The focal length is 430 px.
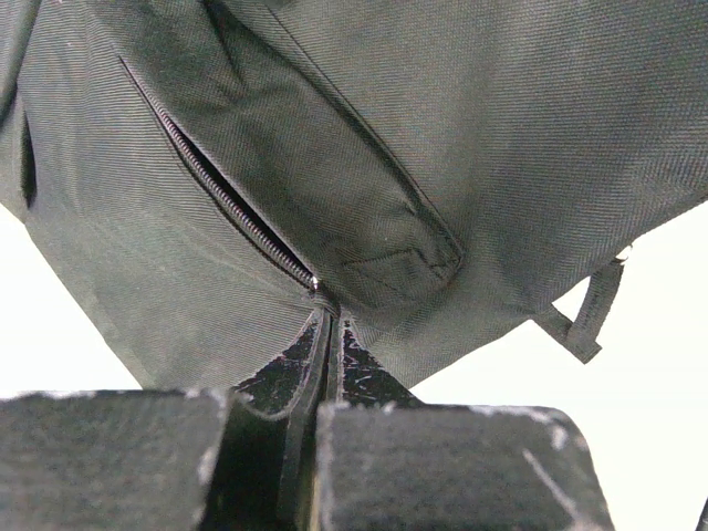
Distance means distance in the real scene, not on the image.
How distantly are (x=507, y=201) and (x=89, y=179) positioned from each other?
21.4 cm

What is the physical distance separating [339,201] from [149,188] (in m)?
0.09

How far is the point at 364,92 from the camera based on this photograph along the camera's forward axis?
0.601 ft

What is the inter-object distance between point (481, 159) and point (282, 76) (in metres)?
0.09

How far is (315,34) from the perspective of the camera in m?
0.18

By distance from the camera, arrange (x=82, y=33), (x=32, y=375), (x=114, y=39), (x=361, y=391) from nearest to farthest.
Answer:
(x=361, y=391)
(x=114, y=39)
(x=82, y=33)
(x=32, y=375)

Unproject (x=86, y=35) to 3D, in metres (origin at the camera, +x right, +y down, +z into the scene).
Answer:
(-0.122, -0.107, 0.196)

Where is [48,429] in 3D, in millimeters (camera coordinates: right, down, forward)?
(-23, 12, 32)

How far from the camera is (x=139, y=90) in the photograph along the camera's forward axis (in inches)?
7.10

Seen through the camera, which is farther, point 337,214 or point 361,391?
point 337,214

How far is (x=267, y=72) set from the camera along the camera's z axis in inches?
7.36

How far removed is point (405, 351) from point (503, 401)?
0.07 m

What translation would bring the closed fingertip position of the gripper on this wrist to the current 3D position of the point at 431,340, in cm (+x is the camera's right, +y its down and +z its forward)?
(4.5, 1.8, 6.4)

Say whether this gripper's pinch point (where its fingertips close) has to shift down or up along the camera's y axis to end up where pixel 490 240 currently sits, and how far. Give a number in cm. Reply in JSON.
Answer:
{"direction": "up", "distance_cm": 3.0}

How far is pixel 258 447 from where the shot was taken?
0.05 m

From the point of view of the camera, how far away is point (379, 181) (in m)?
0.20

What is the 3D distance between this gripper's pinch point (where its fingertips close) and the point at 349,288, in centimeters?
3.6

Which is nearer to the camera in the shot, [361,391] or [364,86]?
[361,391]

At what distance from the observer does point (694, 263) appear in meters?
0.19

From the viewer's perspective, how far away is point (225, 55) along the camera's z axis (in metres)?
0.18

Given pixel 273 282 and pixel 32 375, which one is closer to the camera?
pixel 273 282

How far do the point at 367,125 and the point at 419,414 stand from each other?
171 millimetres

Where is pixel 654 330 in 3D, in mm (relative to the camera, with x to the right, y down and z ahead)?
(144, 30, 204)

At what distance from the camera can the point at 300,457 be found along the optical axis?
0.198ft

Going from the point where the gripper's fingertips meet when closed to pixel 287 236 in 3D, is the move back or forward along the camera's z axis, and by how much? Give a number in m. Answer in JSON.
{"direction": "forward", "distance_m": 0.024}

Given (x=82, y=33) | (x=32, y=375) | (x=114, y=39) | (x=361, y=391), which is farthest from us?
(x=32, y=375)

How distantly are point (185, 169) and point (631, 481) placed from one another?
10.82 inches
